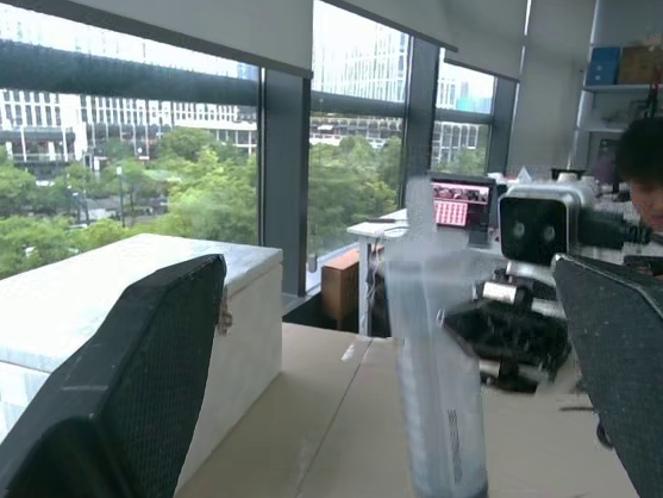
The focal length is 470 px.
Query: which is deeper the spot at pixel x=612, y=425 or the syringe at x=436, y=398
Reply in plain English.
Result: Measured from the camera, the farther of the spot at pixel x=612, y=425 and the syringe at x=436, y=398 is the syringe at x=436, y=398.
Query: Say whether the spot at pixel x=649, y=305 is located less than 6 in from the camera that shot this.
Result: Yes
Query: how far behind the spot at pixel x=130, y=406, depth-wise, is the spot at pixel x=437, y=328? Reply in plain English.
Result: The depth gap between the spot at pixel x=130, y=406 and the farther spot at pixel x=437, y=328 is 6.6 in.
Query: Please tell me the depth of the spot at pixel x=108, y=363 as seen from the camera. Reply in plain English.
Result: In camera coordinates, the spot at pixel x=108, y=363 has a depth of 2.5 in.
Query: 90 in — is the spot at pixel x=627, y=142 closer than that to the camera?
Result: Yes
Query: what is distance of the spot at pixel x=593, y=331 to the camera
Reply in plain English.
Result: The image puts the spot at pixel x=593, y=331 at a depth of 3.3 in.
